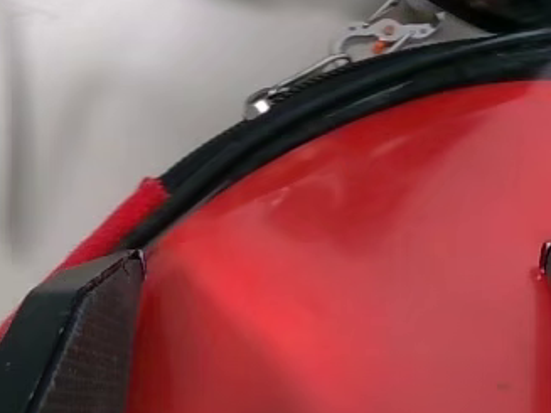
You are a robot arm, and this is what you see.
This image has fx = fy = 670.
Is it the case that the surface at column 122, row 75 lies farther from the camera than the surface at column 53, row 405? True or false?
True.
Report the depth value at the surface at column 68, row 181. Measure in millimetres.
142 mm.
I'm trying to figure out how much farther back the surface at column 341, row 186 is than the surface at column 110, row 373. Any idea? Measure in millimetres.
32 mm.
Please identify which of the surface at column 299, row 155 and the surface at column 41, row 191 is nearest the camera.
The surface at column 299, row 155.
